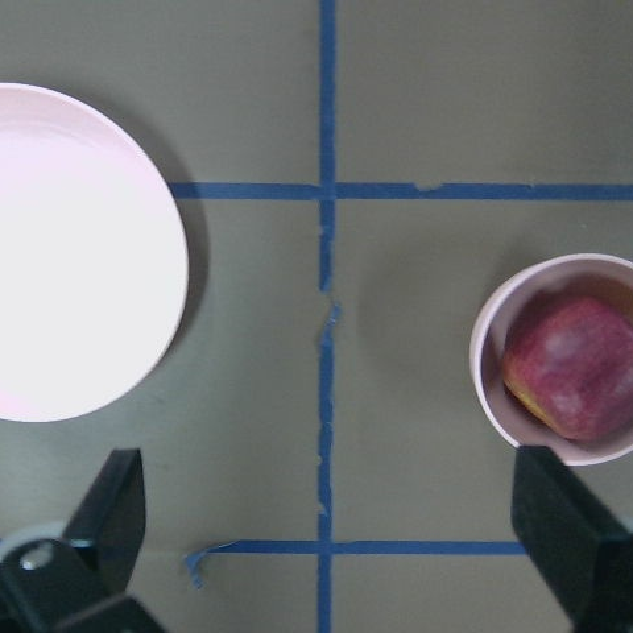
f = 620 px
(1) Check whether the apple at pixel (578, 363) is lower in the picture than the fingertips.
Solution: No.
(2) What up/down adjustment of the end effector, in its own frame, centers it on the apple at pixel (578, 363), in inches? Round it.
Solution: The gripper should go 1 inch down.
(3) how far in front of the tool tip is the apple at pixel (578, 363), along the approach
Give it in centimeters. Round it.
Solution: About 18 centimeters, forward only.
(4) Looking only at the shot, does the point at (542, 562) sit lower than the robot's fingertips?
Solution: Yes.
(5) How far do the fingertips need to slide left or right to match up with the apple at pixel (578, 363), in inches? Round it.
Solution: About 6 inches to the right, I think.
